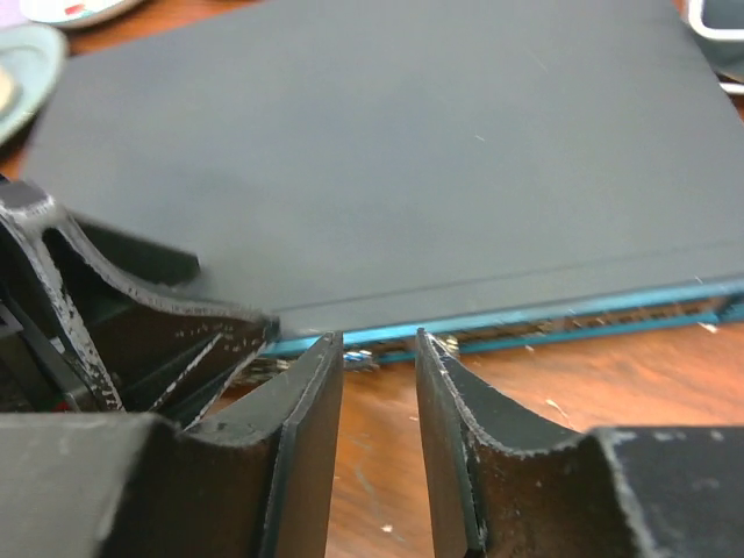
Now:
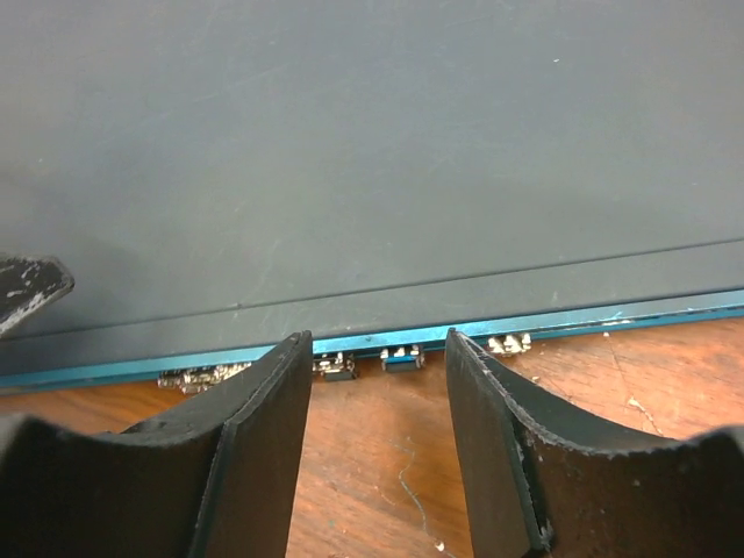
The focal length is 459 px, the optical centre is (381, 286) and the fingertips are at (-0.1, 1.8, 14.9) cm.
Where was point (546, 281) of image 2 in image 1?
[466, 292]
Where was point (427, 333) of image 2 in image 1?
[381, 333]
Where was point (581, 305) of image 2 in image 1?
[491, 309]
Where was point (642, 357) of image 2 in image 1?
[557, 365]
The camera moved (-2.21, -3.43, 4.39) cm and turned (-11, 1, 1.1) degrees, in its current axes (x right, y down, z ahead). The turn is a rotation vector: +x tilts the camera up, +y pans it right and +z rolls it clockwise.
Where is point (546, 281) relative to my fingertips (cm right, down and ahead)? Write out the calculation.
In image 1: (466, 292)
Lens distortion: small
With the camera's turn undone = (466, 292) rotated by (11, -1, -1.1) degrees = (458, 202)
Disparity in x = 458 - 546 = -88 px
Pixels from centre = 458 - 381 = 77 px
Depth = (focal length · move right - pixels from centre · move ahead) / disparity = (459 · (-2.21) - 77 · 4.39) / (-88) = (-1014.39 - 338.03) / (-88) = -1352.42 / (-88) = 15.4 cm
Right of the camera = (x - centre x) · depth / focal length = (546 - 381) · 15.4 / 459 = 5.5 cm
Down from the camera = (y - centre y) · depth / focal length = (281 - 286) · 15.4 / 459 = -0.2 cm
Offset = (right, down, depth) - fingertips = (5.5, -0.2, 15.4) - (-0.1, 1.8, 14.9) = (5.6, -2.0, 0.5) cm
Between the fingers? no
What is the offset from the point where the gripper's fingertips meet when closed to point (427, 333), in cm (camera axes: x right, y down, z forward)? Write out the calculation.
In image 1: (381, 333)
Lens distortion: small
With the camera's turn undone = (381, 333) rotated by (11, -1, -1.1) degrees = (373, 245)
Disparity in y = 245 - 333 = -88 px
Pixels from centre = 245 - 286 = -41 px
Depth = (focal length · move down - pixels from centre · move ahead) / disparity = (459 · (-3.43) - (-41) · 4.39) / (-88) = (-1574.37 - (-179.99)) / (-88) = -1394.38 / (-88) = 15.8 cm
Right of the camera = (x - centre x) · depth / focal length = (427 - 381) · 15.8 / 459 = 1.6 cm
Down from the camera = (y - centre y) · depth / focal length = (333 - 286) · 15.8 / 459 = 1.6 cm
Offset = (right, down, depth) - fingertips = (1.6, 1.6, 15.8) - (-0.1, 1.8, 14.9) = (1.7, -0.2, 0.9) cm
Between the fingers? maybe
